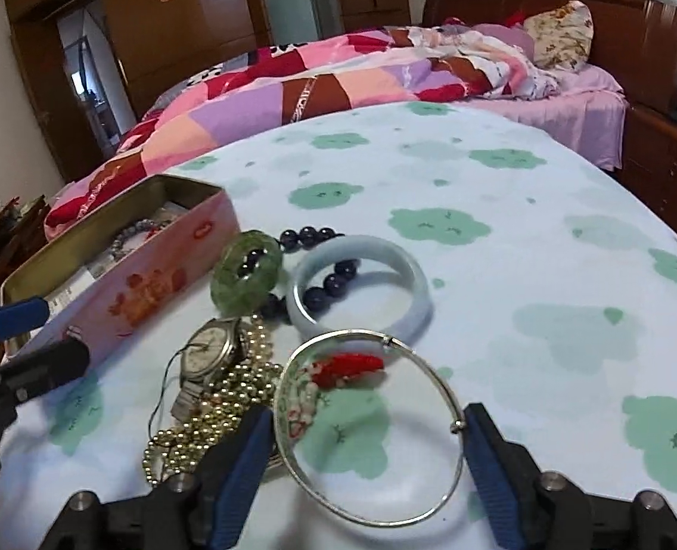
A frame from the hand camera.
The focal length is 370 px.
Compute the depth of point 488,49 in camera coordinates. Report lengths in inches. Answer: 40.5 in, roughly.
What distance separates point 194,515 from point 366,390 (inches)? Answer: About 4.0 in apart.
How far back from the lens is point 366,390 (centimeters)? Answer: I'd say 15.5 cm.
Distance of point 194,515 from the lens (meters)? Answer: Depth: 0.064 m.
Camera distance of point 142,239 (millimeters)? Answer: Roughly 319 mm from the viewpoint.
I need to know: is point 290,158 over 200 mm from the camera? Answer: Yes
